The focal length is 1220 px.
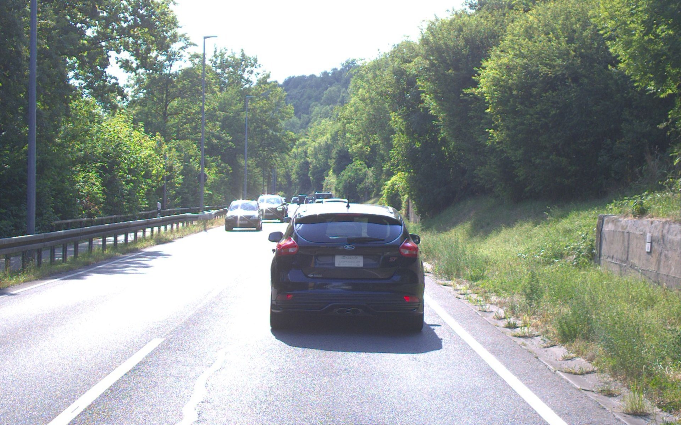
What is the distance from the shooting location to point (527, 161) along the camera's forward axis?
125ft

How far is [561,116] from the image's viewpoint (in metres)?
32.1

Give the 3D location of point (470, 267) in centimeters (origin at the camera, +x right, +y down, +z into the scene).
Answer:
(252, 112, 2312)

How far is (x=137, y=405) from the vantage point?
887cm

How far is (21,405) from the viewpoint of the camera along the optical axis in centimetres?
889

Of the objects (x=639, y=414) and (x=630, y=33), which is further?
(x=630, y=33)

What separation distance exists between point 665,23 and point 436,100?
2147 centimetres

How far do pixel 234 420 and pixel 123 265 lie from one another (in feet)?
65.6

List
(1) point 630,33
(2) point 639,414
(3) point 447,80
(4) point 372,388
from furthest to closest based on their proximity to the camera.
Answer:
1. (3) point 447,80
2. (1) point 630,33
3. (4) point 372,388
4. (2) point 639,414

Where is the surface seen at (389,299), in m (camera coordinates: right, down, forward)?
(0.55, 0.98, 13.16)

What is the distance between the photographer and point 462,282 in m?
22.2

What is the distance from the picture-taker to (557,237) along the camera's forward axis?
25.5 metres

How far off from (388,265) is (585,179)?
824 inches

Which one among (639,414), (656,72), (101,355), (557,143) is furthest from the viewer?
(557,143)

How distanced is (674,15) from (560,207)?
10.2 metres

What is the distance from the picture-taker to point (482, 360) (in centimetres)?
1161

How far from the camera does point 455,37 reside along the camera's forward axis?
41500 millimetres

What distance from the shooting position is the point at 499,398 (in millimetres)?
9416

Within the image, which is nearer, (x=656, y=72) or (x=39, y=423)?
(x=39, y=423)

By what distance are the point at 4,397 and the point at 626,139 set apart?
936 inches

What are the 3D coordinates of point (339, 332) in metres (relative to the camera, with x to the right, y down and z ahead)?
(0.01, 1.41, 13.82)

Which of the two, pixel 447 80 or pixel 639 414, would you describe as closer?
pixel 639 414

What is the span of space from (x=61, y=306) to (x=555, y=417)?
10196mm
